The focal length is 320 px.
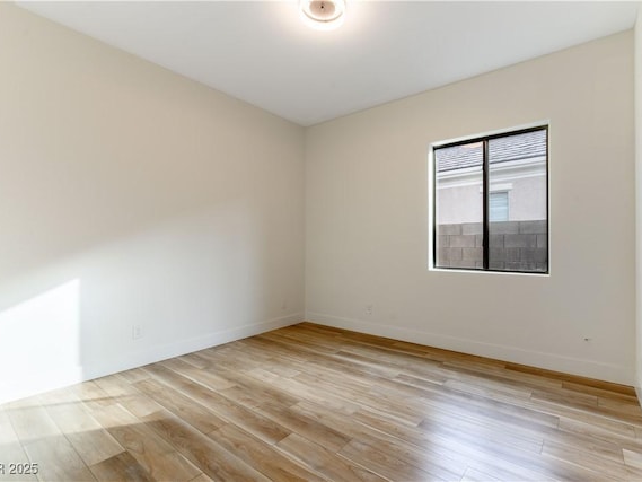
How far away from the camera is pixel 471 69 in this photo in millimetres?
3015

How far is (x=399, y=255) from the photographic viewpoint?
12.1 ft

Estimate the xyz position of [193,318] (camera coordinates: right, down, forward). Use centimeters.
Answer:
(-134, 82, 341)

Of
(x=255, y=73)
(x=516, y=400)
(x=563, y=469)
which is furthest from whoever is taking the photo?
(x=255, y=73)

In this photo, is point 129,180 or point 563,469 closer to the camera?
point 563,469

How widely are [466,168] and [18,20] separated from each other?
13.2ft

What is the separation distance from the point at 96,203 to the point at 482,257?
3.65m

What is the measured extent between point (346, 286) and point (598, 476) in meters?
2.95

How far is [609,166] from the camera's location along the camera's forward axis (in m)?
2.44

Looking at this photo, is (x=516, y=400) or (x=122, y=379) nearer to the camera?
(x=516, y=400)

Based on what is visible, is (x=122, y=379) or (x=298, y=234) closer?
(x=122, y=379)

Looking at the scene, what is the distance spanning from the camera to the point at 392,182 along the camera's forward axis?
3.77m

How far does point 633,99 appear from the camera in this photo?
236 cm

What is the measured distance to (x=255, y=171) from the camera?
401 cm

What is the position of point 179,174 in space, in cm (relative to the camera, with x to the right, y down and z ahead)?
(-143, -68, 329)

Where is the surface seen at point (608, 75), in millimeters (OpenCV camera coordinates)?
(2332, -1343, 2458)

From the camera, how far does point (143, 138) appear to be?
305 cm

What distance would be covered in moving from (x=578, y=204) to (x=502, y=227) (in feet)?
2.18

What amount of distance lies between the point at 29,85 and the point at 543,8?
3793mm

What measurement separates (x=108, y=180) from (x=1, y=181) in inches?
25.8

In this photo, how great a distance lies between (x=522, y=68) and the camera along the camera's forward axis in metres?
2.86

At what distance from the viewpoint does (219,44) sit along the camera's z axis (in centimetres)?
278

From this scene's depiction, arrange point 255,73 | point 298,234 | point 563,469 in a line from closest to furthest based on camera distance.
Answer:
point 563,469 < point 255,73 < point 298,234
